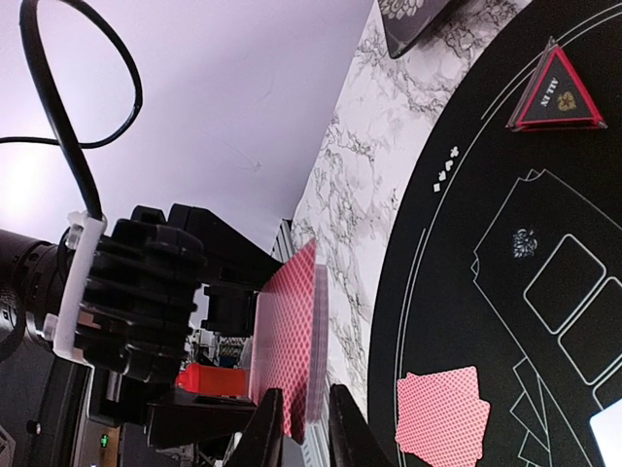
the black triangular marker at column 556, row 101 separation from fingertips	20 centimetres
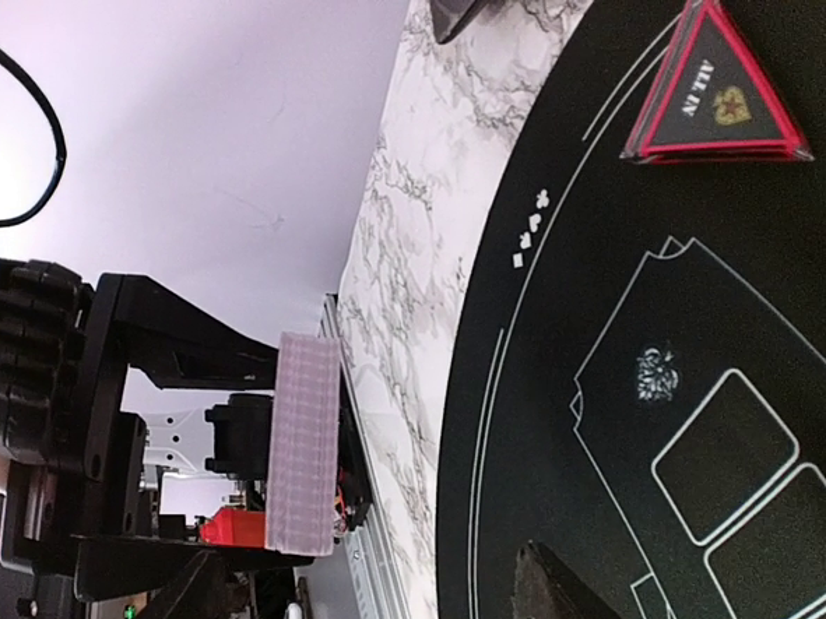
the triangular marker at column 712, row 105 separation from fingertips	16 centimetres
